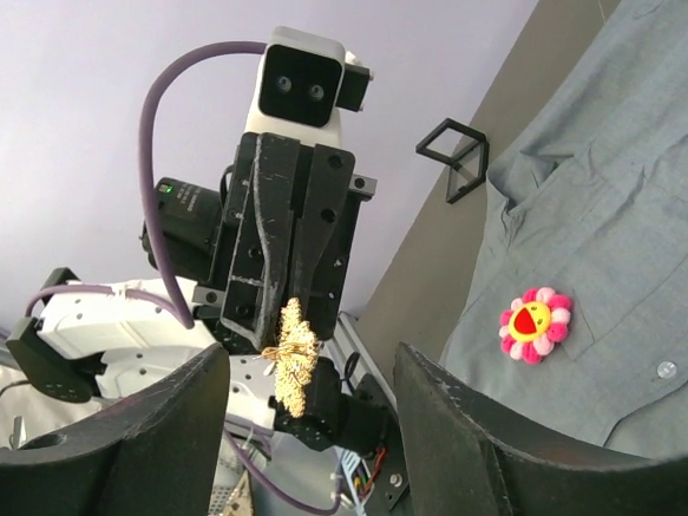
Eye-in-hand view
To measure how far the round plush flower brooch at (533, 325) is from the gripper, holding the tape's zero end at the round plush flower brooch at (533, 325), which way would the tape run as seen from the camera, left or right? left
To slide the round plush flower brooch at (533, 325) away from the centre of the photo, which side of it should I push, right or left? left
Which statement about distance from the camera is true: the round plush flower brooch at (533, 325) is nearer or the small gold glittery brooch at (295, 354) is nearer? the small gold glittery brooch is nearer
To get the round plush flower brooch at (533, 325) sharp after focusing on the small gold glittery brooch at (295, 354), would the focus have to move farther out? yes
Sliding the garment at (595, 211) straight sideways out of the frame, which way is the longer trip, left or right? left
